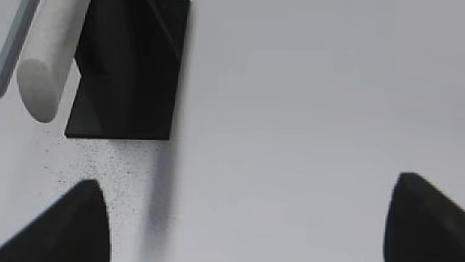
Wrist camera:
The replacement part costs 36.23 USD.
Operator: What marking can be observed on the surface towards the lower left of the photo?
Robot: There is a scattering of small dark specks.
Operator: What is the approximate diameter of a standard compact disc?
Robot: About 12 centimetres
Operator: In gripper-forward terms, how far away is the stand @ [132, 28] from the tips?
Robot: About 29.8 centimetres.
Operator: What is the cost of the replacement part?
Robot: The replacement part costs 36.23 USD.
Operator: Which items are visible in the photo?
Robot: A flat black object, a pale rod-like object, part of a grey bar, a pale surface and two dark gripper fingers
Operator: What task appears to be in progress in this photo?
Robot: No specific task can be determined, as nothing is visibly being grasped.
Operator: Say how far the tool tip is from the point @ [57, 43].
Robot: About 18.8 centimetres.
